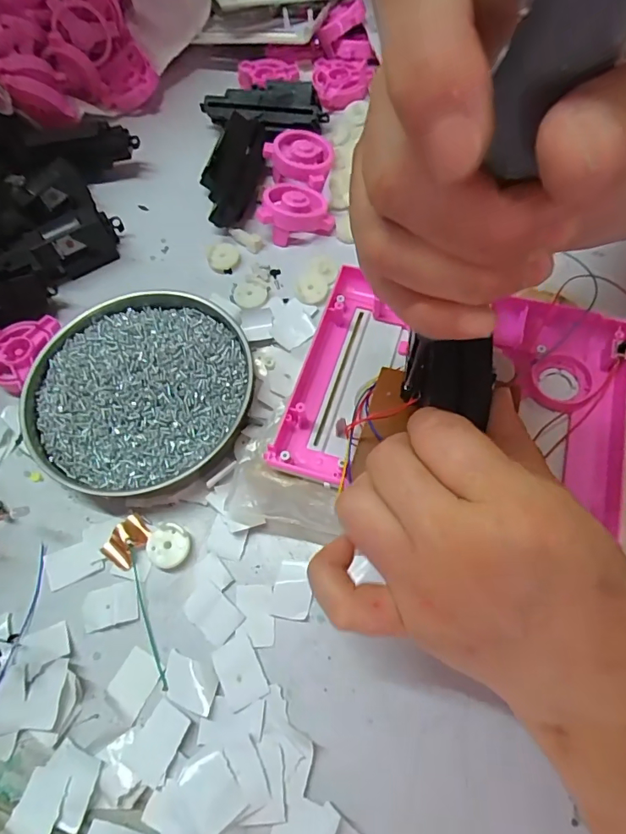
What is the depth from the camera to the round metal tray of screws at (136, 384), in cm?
29.5
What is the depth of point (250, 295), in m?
0.332
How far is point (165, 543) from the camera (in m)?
0.257
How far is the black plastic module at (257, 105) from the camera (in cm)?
39.1
